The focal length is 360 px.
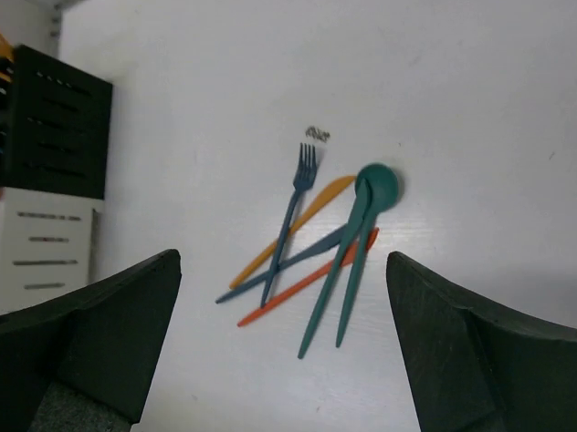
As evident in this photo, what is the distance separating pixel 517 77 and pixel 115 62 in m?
0.57

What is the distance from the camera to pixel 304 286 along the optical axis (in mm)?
364

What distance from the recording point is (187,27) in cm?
49.5

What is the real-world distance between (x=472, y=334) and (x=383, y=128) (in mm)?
288

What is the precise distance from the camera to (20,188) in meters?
0.46

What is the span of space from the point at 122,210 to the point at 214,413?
1.011 ft

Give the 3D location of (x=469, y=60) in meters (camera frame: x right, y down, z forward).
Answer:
(0.157, -0.135, 0.303)

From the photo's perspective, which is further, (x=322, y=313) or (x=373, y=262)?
(x=322, y=313)

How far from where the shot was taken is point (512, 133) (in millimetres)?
282

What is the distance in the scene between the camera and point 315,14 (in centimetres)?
38.9

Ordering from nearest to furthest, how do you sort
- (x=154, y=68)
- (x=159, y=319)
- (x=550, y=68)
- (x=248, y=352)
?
(x=159, y=319) → (x=550, y=68) → (x=248, y=352) → (x=154, y=68)

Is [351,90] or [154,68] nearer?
[351,90]

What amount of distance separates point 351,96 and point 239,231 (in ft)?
0.63

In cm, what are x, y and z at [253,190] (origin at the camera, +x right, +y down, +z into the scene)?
(-4.0, -3.0, 41.0)

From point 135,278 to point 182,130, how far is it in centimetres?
40.5

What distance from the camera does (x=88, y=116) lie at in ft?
1.75

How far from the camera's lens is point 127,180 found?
0.53 metres

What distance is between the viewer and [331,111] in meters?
0.37

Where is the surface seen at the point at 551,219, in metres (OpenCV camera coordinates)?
(0.198, 0.002, 0.263)

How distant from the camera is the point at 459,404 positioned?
8.2cm

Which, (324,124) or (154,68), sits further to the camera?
(154,68)

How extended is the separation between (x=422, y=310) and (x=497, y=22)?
30.2 cm

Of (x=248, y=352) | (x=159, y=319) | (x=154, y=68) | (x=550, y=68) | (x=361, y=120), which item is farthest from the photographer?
(x=154, y=68)
